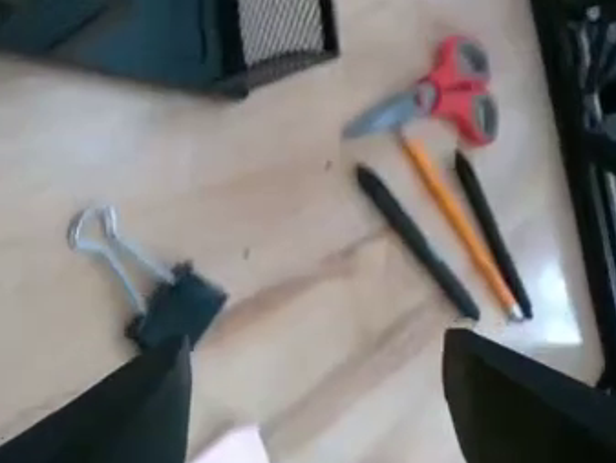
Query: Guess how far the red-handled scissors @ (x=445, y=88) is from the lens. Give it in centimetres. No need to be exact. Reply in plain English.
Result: It's 37 centimetres away.
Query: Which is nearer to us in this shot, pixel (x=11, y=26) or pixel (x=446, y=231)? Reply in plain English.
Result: Pixel (x=11, y=26) is closest.
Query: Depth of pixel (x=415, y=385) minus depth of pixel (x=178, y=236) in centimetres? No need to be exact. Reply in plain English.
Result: About 11 centimetres further away.
